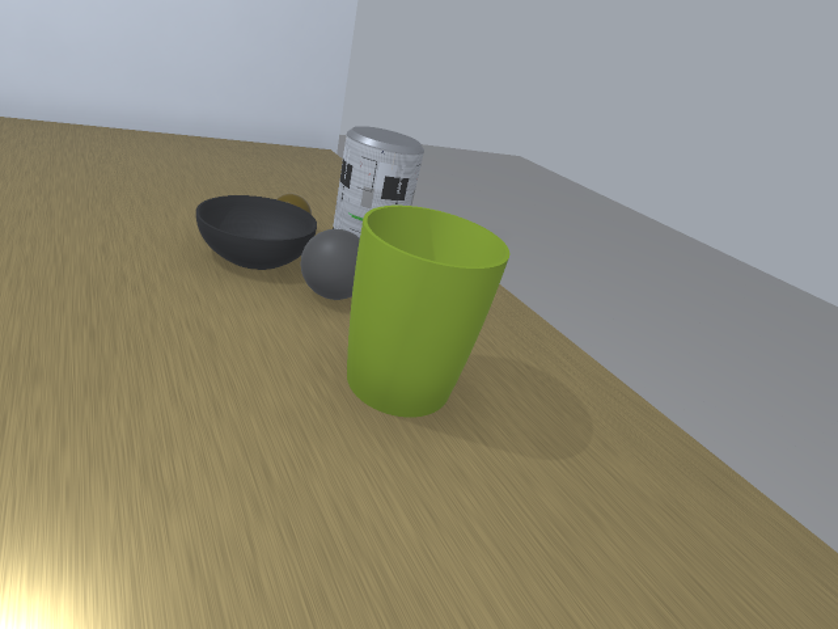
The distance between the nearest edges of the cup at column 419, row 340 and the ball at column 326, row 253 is 4.7 cm.
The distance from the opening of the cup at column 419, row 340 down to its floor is 9.8 cm.
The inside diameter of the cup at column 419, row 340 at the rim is 8.0 cm.
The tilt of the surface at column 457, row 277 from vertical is 1°.
